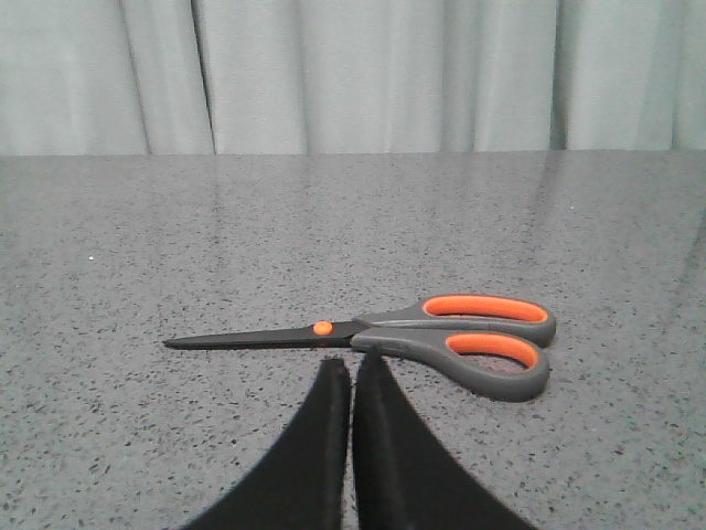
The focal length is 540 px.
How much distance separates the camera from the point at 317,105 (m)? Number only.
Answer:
0.614
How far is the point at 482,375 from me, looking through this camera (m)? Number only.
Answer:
0.246
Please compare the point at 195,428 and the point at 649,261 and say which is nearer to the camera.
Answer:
point at 195,428
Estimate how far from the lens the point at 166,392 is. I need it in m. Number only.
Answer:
0.246
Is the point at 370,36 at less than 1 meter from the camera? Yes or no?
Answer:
Yes
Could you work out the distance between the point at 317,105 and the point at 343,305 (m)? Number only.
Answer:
0.353
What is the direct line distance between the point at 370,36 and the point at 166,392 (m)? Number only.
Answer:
0.449
